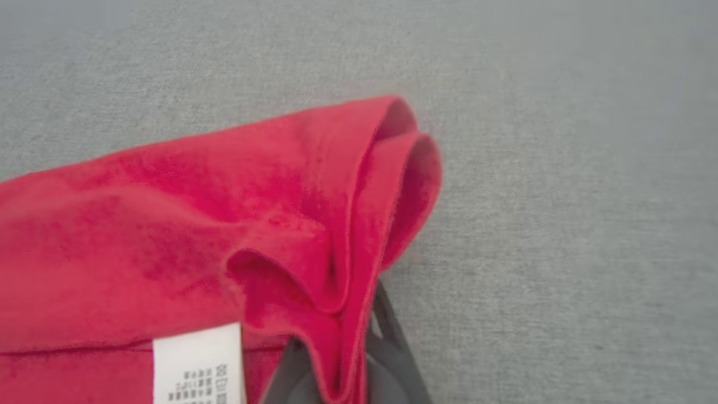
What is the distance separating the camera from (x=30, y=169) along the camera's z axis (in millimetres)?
171

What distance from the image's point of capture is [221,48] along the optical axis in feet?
0.728

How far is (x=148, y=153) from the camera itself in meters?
0.142

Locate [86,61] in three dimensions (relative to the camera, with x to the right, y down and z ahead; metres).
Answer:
(-0.151, -0.078, 0.226)

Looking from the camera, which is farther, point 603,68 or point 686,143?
point 603,68

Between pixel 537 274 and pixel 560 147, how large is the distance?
0.058 metres

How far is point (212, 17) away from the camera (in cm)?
24.9

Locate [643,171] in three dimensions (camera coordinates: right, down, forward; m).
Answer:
(0.102, -0.011, 0.151)

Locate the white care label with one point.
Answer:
(199, 395)

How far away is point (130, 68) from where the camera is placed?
0.217 m

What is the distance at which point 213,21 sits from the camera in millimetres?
245

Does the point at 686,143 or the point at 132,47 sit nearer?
the point at 686,143

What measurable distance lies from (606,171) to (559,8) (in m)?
0.117

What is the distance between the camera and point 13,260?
0.132 metres

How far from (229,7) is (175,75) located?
75 millimetres

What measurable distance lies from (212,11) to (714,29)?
266mm

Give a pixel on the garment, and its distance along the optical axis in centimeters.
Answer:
(62, 251), 13.1 centimeters

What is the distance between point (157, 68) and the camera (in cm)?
21.3
